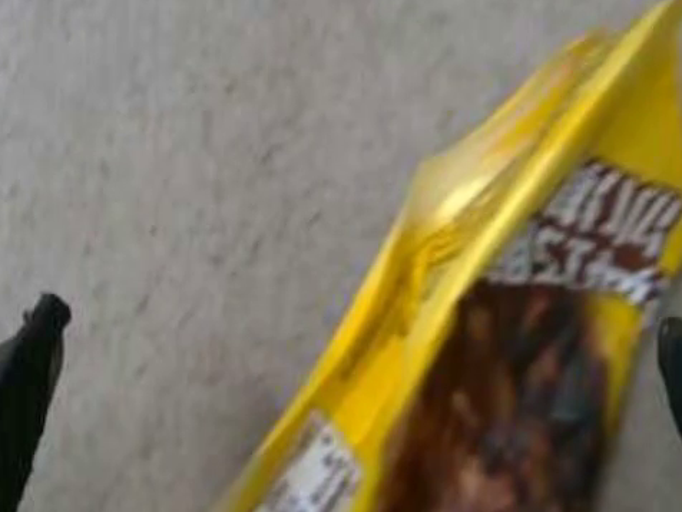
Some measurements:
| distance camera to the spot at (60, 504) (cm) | 15.8 |
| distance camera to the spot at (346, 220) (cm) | 16.4 |
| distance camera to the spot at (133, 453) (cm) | 15.8 |
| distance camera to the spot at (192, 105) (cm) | 18.4 |
